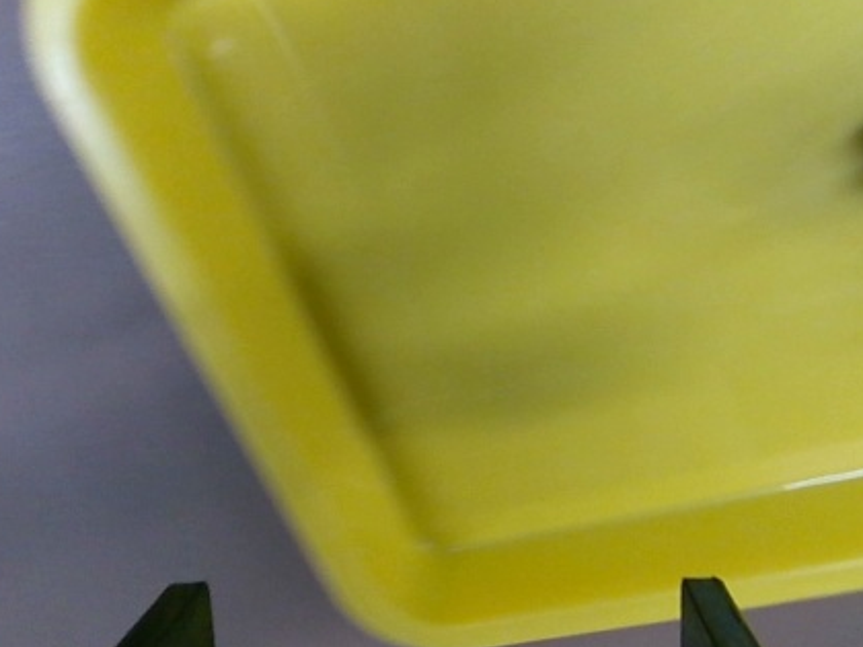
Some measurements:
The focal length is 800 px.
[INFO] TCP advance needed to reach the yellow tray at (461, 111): 0.078 metres
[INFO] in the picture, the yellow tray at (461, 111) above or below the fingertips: above
